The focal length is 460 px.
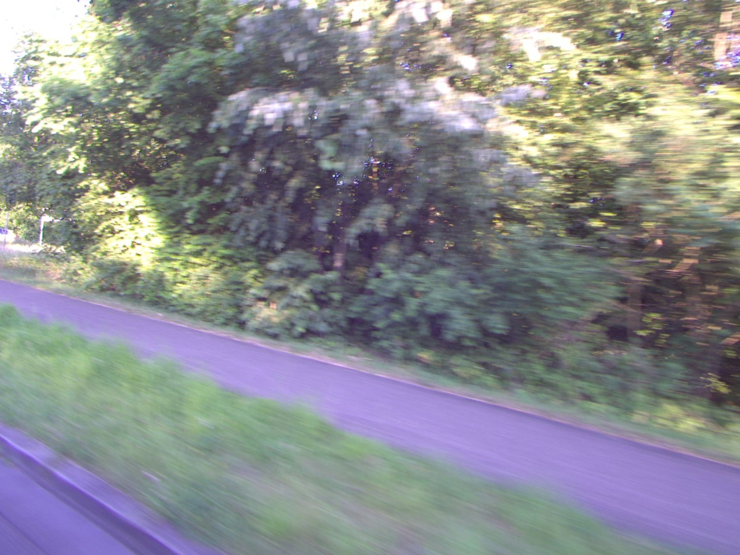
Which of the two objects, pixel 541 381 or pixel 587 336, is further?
pixel 541 381

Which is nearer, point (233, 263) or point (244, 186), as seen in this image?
point (244, 186)

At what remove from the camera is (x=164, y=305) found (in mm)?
11095

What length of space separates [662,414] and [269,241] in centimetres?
781

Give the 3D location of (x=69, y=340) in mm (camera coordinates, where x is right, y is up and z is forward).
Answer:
(-3660, -741, 5469)

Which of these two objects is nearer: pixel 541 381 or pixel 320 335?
pixel 541 381

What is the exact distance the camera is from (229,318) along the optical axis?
998 cm

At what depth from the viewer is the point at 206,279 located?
10.3 meters

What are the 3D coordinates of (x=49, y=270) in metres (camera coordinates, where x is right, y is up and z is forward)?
(-11.20, 0.24, 15.74)

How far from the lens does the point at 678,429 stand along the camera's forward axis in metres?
5.70

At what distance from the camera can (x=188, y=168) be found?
10.4 meters

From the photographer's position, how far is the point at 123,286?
12559 millimetres

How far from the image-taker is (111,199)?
37.6 ft

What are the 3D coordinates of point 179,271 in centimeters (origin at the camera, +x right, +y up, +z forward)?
(-459, 13, 1089)

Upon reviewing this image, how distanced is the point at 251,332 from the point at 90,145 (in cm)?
612

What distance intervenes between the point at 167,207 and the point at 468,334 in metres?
8.14

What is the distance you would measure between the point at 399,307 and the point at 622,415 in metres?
3.58

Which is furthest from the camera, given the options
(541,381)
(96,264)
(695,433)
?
(96,264)

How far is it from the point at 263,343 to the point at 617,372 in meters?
5.62

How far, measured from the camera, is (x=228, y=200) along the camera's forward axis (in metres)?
9.37

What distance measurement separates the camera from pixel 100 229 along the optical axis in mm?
12416

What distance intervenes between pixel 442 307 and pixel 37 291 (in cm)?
1075

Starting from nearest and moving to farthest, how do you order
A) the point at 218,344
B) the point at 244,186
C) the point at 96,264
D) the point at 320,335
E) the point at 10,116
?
1. the point at 218,344
2. the point at 244,186
3. the point at 320,335
4. the point at 96,264
5. the point at 10,116
